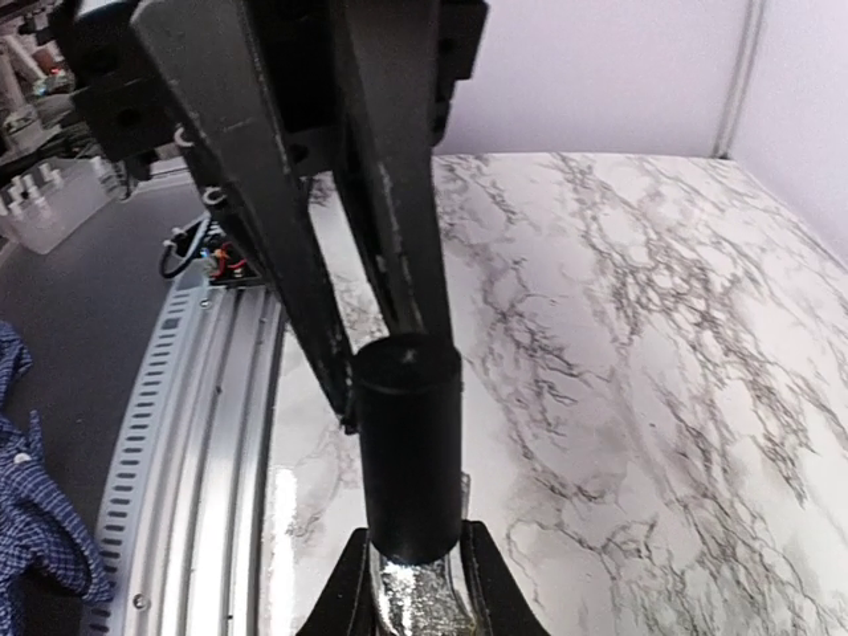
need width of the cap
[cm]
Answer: 1.5
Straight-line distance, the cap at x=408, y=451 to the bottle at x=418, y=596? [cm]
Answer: 2.8
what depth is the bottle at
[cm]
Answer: 6.5
